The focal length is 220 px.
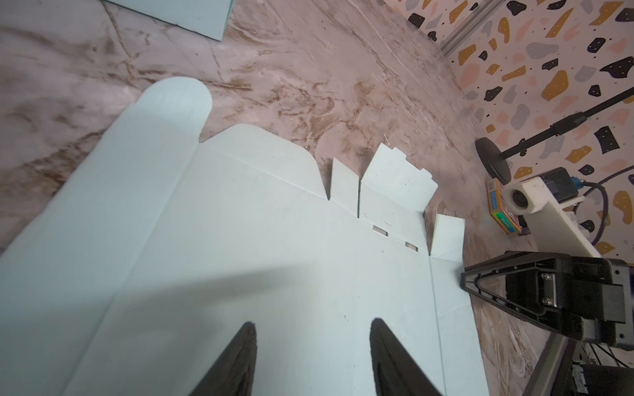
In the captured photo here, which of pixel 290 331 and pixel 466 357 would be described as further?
pixel 466 357

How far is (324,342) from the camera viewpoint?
146mm

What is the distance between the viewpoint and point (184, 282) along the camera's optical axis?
116 mm

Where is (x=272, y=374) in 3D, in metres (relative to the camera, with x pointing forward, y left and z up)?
(0.123, 0.022, -0.086)

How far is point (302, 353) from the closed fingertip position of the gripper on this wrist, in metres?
0.052

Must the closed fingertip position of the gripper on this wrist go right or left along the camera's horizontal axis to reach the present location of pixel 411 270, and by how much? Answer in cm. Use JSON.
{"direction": "right", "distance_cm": 9.9}

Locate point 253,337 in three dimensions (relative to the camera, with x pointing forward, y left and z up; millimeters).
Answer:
(89, 24, -48)

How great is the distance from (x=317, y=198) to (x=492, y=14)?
2.773 ft

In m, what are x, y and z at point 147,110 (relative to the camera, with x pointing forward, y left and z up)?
(0.138, 0.102, 0.057)

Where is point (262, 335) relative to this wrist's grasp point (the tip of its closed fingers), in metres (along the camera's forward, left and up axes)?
(0.033, 0.028, -0.017)

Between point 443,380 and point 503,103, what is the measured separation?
73.7cm

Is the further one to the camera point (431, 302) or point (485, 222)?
point (485, 222)

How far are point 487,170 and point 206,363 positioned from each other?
588mm

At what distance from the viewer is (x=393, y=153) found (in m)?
0.221

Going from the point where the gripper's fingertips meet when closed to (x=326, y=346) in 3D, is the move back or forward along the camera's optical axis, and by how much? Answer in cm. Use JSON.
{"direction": "forward", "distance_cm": 5.1}

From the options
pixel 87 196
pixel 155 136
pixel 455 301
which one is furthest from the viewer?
pixel 455 301

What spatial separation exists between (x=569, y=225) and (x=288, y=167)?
10.56 inches

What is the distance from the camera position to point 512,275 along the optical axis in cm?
23.1

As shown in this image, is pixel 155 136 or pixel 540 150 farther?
pixel 540 150

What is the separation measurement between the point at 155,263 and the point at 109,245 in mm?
21

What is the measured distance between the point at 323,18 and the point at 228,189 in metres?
0.303

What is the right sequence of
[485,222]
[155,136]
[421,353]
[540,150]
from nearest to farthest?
[155,136] < [421,353] < [485,222] < [540,150]

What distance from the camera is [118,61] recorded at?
0.139 m

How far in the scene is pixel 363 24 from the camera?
15.64 inches

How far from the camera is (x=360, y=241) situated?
19.7 cm

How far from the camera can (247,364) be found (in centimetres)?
8.1

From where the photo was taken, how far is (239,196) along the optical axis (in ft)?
0.493
